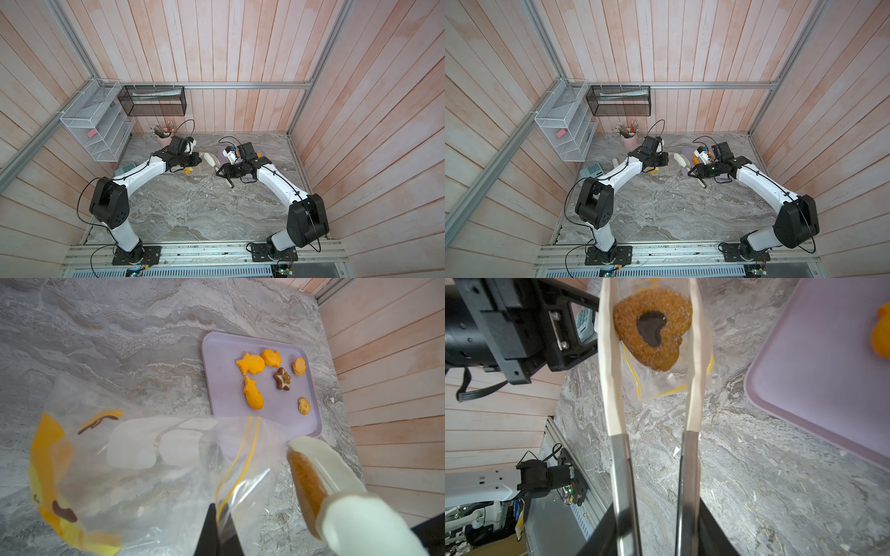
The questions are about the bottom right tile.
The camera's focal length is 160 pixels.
Q: Tell me the distance from the viewpoint to point (829, 417). (Unit: inches) No need to be exact.
A: 7 in
Q: Along the viewing direction, how far away is point (821, 496)? (Unit: inches) No need to be exact.
A: 7 in
Q: Where along the depth axis is point (697, 490), counting from the camera? (Unit: inches) No need to be exact.
A: 3 in
Q: whats closer to the camera point (547, 428) or point (564, 505)
A: point (564, 505)
Q: closest to cam between point (818, 317) and point (579, 516)?
A: point (818, 317)
